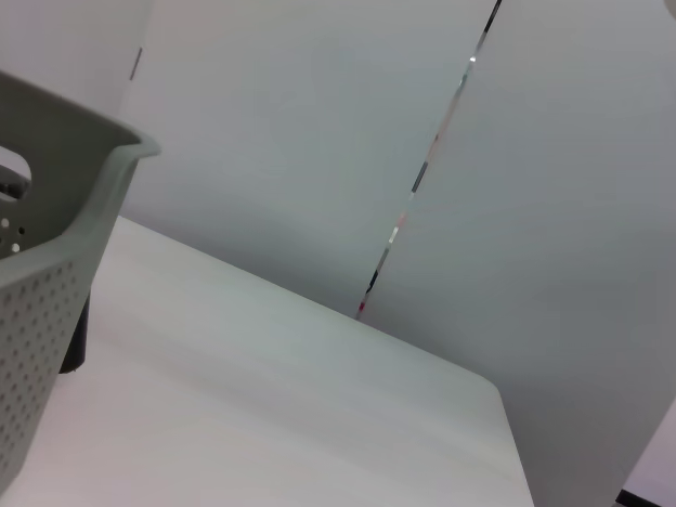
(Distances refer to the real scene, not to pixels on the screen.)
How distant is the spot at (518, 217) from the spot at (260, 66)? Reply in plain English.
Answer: I get 14.6 in.
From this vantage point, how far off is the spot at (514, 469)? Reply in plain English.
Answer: Roughly 24.0 in from the viewpoint.
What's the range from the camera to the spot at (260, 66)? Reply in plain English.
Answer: Looks like 32.6 in.
